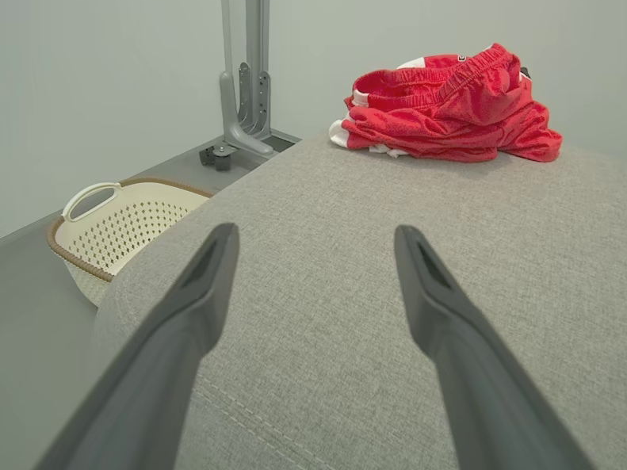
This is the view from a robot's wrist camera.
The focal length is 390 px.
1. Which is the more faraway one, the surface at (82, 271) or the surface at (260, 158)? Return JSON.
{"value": "surface at (260, 158)"}
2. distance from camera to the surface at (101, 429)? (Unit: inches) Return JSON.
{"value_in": 2.2}
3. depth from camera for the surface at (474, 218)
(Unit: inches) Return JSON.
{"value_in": 12.6}
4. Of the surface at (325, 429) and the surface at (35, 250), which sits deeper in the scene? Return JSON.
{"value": "surface at (35, 250)"}
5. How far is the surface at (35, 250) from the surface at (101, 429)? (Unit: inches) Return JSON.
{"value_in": 32.5}
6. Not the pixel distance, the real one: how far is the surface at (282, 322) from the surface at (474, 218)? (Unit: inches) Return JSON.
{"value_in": 7.2}
